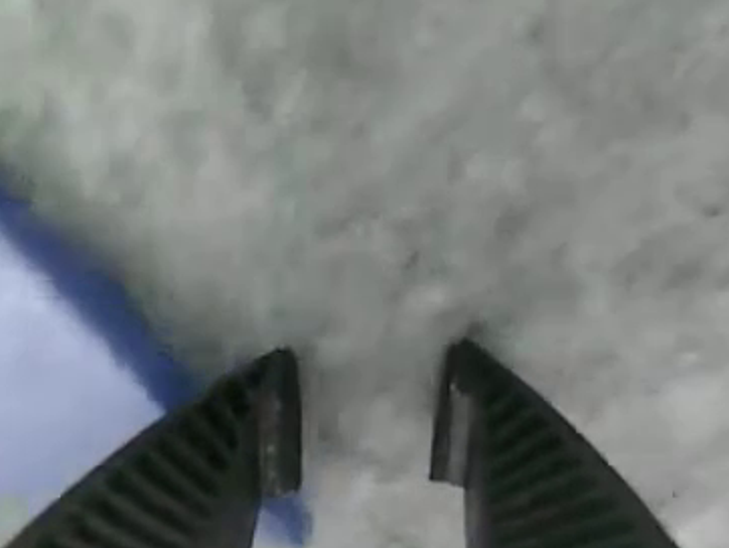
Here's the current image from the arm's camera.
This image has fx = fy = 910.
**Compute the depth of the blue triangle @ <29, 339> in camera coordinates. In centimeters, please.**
11.6 cm

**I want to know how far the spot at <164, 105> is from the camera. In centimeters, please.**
10.0 cm

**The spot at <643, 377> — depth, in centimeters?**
11.5 cm

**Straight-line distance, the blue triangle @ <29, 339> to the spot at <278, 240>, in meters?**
0.035 m

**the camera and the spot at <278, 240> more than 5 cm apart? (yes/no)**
Yes

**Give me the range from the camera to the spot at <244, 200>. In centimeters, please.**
10.6 cm

